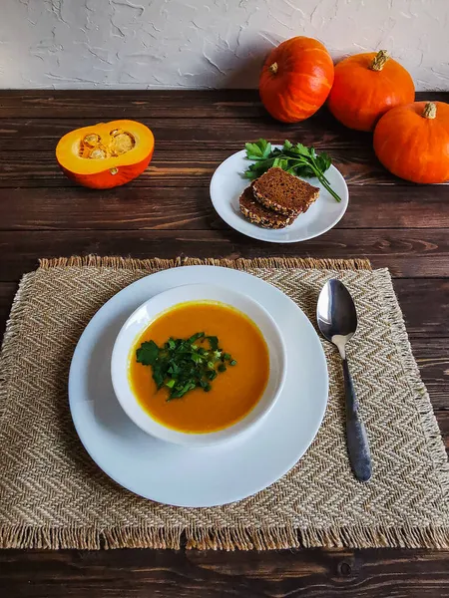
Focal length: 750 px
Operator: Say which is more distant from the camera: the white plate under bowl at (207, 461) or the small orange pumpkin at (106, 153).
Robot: small orange pumpkin
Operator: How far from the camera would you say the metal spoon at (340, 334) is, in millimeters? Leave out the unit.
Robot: 790
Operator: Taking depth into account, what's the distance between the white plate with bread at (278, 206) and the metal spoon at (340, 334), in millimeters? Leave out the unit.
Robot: 181
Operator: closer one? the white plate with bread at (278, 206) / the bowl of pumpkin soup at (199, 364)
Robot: bowl of pumpkin soup
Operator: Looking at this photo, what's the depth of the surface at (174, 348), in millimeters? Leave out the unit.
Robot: 727
